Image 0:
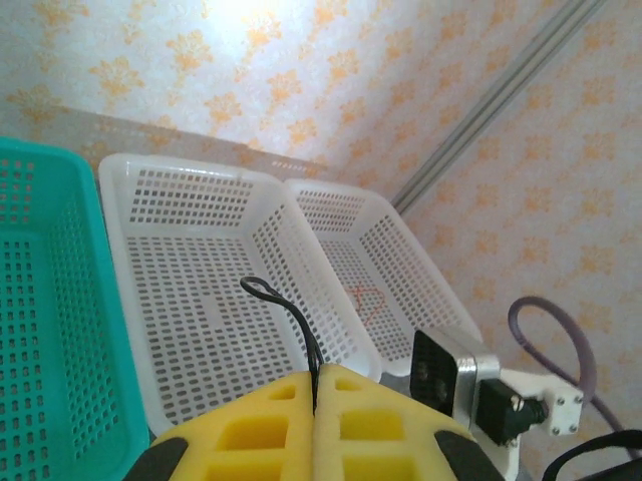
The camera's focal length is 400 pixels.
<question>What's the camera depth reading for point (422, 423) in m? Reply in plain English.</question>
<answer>Estimated at 0.065 meters.</answer>
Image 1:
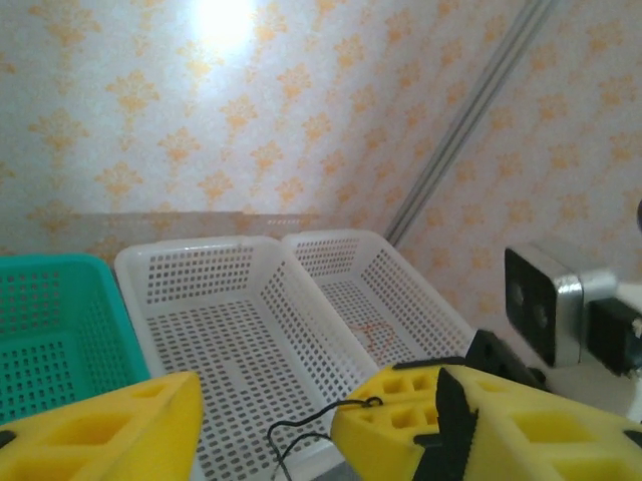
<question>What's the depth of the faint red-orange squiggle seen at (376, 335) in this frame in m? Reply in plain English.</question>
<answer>It's roughly 0.732 meters from the lens.</answer>
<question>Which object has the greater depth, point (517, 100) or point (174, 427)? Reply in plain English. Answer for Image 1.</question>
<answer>I'd go with point (517, 100).</answer>
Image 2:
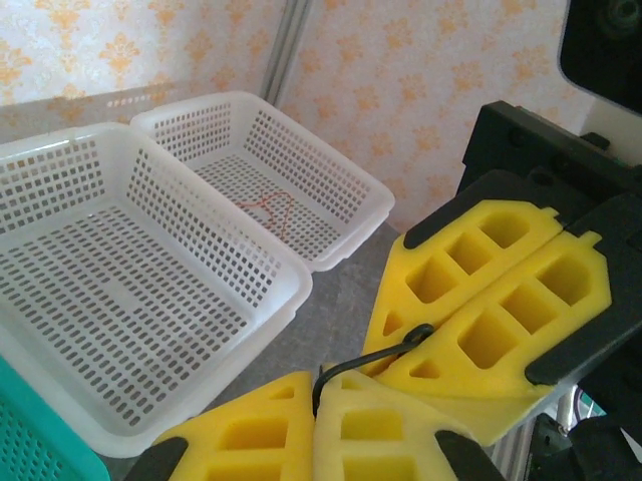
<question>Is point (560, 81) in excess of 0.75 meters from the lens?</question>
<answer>no</answer>
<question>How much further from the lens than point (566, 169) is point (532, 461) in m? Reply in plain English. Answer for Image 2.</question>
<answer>Depth difference is 0.397 meters.</answer>
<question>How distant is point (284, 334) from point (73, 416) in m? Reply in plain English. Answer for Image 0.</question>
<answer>~0.262 meters</answer>
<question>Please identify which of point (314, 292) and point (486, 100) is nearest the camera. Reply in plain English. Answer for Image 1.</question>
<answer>Point (314, 292).</answer>
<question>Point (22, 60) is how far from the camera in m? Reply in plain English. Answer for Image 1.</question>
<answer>It's roughly 0.397 meters from the lens.</answer>
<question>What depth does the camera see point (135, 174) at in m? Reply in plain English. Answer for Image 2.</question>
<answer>Depth: 0.527 meters.</answer>
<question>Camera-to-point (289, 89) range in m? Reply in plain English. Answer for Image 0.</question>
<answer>0.587 meters, roughly.</answer>
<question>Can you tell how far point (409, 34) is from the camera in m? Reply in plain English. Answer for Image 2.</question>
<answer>Roughly 0.666 meters.</answer>
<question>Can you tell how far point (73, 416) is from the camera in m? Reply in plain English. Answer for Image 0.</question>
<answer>About 0.343 meters.</answer>
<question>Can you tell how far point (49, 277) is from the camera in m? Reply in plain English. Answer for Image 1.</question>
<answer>It's roughly 0.456 meters from the lens.</answer>
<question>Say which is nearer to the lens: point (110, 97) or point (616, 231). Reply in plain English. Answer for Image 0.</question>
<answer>Point (110, 97) sits closer.</answer>
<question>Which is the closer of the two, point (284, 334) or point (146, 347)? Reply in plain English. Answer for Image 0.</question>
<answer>The closer one is point (146, 347).</answer>
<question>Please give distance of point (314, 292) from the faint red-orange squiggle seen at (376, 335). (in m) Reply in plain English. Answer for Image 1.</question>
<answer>Just about 0.206 meters.</answer>
